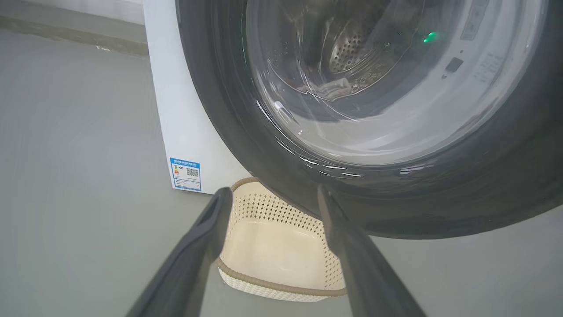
How much is the width of the blue label sticker at pixel (185,174), in cm? Digits only.
Answer: 6.8
